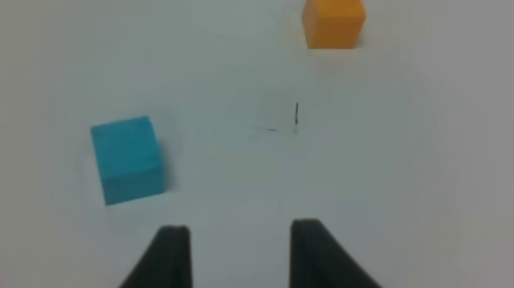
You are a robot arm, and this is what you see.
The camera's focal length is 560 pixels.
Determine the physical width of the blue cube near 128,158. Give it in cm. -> 4.2 centimeters
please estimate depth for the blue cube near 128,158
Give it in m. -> 0.361 meters
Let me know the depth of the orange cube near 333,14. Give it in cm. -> 45.0 centimeters
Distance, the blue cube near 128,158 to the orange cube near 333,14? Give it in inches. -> 8.1 inches
